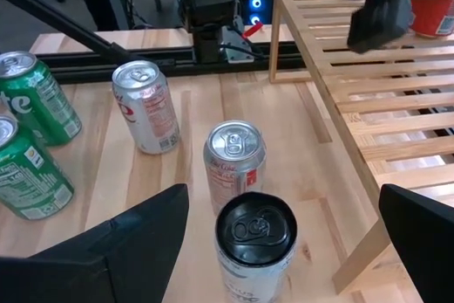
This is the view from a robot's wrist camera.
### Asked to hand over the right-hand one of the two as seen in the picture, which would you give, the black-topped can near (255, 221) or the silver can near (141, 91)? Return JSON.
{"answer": "the black-topped can"}

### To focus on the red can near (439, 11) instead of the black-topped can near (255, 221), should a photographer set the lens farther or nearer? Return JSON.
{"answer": "farther"}

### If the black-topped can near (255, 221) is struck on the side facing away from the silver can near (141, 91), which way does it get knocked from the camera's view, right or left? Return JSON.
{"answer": "left"}

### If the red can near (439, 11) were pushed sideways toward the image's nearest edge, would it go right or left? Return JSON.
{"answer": "right"}

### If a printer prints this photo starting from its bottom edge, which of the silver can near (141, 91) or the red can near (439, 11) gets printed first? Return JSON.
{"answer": "the silver can"}

